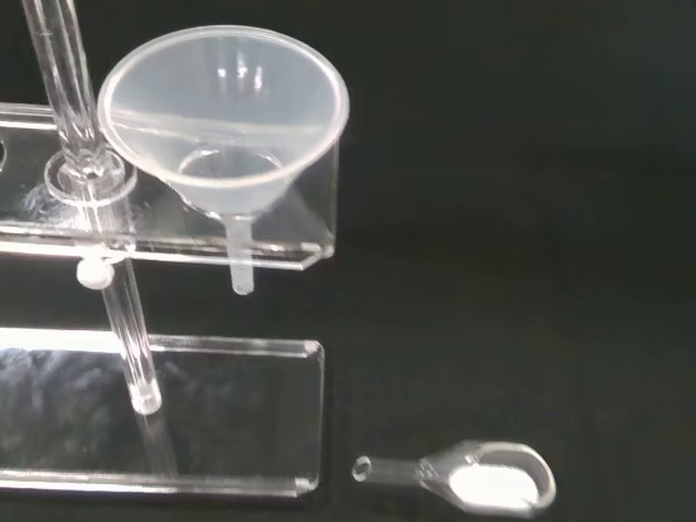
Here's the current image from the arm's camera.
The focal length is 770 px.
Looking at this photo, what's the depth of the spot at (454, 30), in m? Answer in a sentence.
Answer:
From the viewpoint of this photo, the spot at (454, 30) is 0.736 meters away.
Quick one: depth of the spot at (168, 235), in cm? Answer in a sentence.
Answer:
The z-distance from the camera to the spot at (168, 235) is 29.0 centimeters.
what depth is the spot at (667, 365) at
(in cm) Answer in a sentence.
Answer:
The range from the camera to the spot at (667, 365) is 48.7 centimeters.
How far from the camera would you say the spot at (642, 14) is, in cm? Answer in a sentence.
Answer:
Looking through the camera, the spot at (642, 14) is about 77.8 centimeters away.
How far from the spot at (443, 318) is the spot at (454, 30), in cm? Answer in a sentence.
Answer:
A straight line from the spot at (454, 30) to the spot at (443, 318) would be 35.0 centimeters long.
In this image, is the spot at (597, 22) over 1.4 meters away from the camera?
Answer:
Nope
